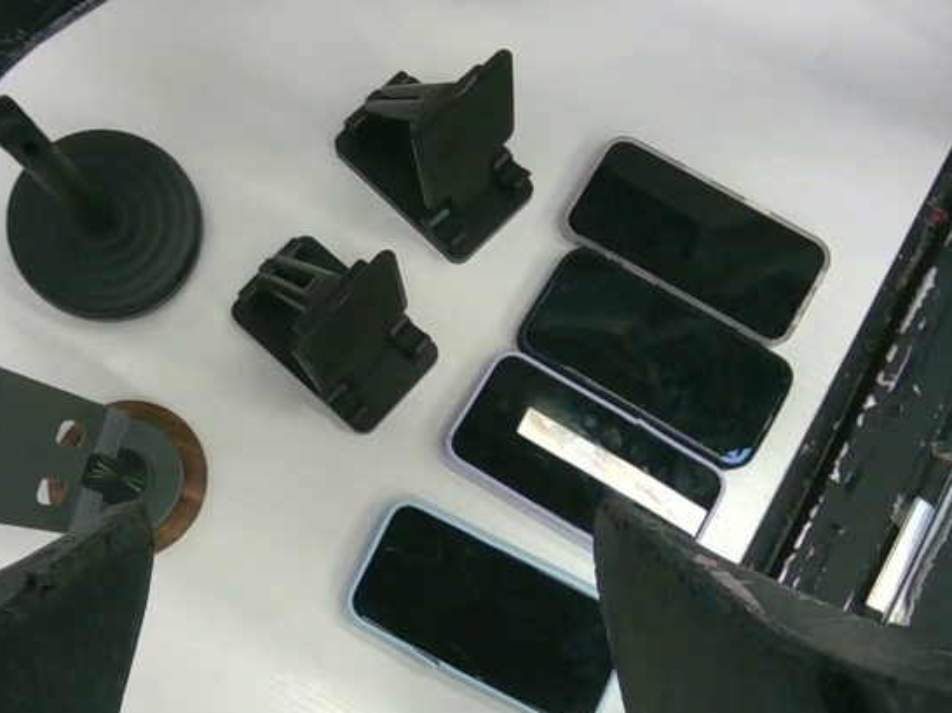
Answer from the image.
Going by the photo, to move the black phone stand at (319,309) to where the dark phone at (611,330) is, would you go right or left? Answer in JSON.

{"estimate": "right"}

In the robot's view, is the dark phone at (611,330) wider than 41 mm? Answer in JSON.

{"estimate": true}

